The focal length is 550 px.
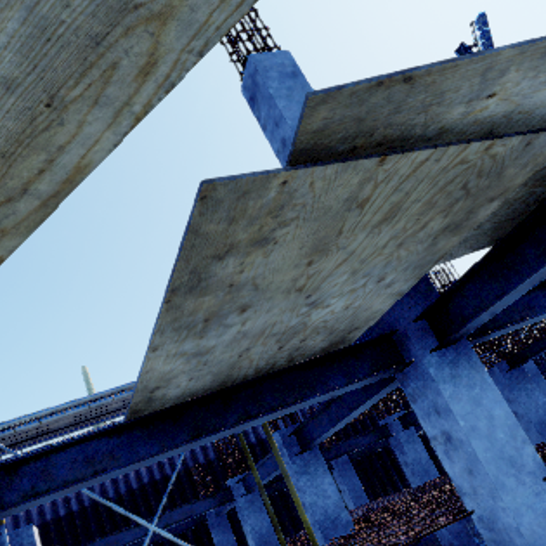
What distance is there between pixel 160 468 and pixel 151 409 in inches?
790

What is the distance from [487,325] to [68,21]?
6.07 meters

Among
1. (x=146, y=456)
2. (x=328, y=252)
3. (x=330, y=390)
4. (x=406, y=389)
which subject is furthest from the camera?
(x=406, y=389)

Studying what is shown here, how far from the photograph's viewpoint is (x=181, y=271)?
281 cm

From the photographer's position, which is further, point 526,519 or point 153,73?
point 526,519

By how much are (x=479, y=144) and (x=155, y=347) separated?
2.24m

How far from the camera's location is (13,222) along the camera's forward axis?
193 centimetres

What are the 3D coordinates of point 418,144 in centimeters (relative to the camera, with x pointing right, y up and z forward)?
(71, 64, 286)

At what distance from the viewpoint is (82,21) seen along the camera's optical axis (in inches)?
54.8

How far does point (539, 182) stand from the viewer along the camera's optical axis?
13.4 ft

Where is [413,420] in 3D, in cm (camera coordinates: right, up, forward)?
(380, -409, 1573)

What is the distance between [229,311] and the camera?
141 inches

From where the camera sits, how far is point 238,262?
3.00 metres

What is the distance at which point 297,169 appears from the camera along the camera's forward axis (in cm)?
245

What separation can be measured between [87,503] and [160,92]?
923 inches

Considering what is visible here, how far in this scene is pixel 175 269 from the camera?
2.77 metres

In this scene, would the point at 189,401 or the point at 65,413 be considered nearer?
the point at 189,401

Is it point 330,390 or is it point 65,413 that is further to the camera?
point 65,413

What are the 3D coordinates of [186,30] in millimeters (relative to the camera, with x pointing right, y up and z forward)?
(-251, 684, 1563)

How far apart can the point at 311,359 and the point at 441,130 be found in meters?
3.22

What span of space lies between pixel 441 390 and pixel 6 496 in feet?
13.6

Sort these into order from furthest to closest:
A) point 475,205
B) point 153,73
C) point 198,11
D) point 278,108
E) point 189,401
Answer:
point 278,108
point 189,401
point 475,205
point 153,73
point 198,11

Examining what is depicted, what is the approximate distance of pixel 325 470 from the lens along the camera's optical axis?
10.0 meters
